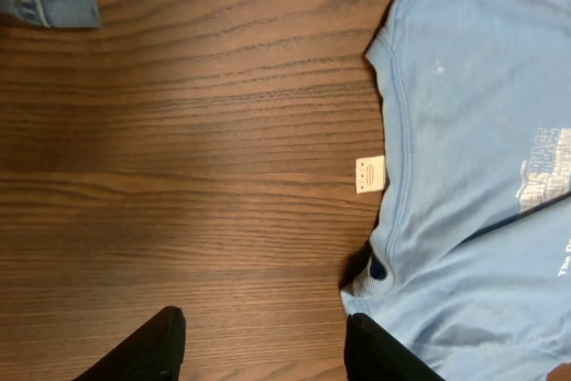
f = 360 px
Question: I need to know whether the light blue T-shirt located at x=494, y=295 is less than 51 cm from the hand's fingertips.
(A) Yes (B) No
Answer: (A)

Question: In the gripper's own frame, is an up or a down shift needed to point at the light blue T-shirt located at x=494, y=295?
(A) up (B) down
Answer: (B)

